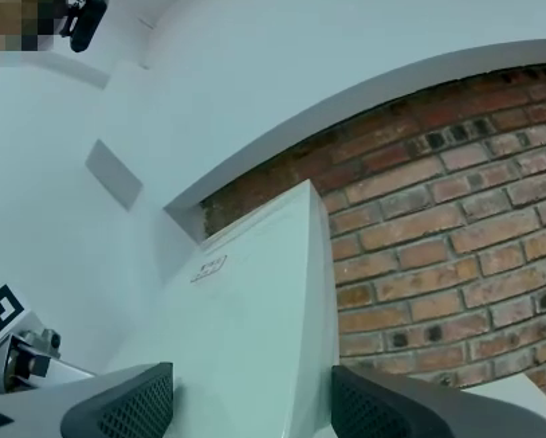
Estimate the camera's range to point 141,180. Measure in cm. Number only.
57.9
In terms of distance to the camera, which is greater: point 121,152 or the board at pixel 244,366?
point 121,152
Along the viewing direction, how far away is point 224,307 in cm? Number only.
10.9
Camera distance of point 154,347 in cm? Number only.
10.8
